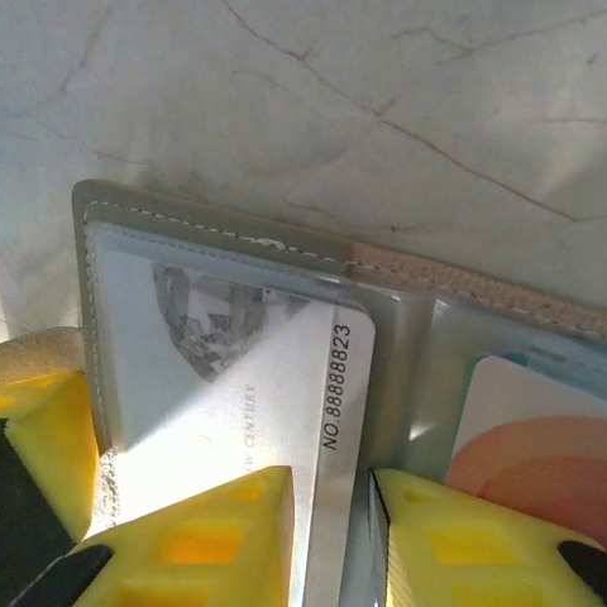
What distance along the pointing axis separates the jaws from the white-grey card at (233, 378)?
1.1 centimeters ahead.
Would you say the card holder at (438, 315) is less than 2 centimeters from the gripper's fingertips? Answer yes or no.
No.
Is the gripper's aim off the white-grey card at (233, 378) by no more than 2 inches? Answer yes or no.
Yes.
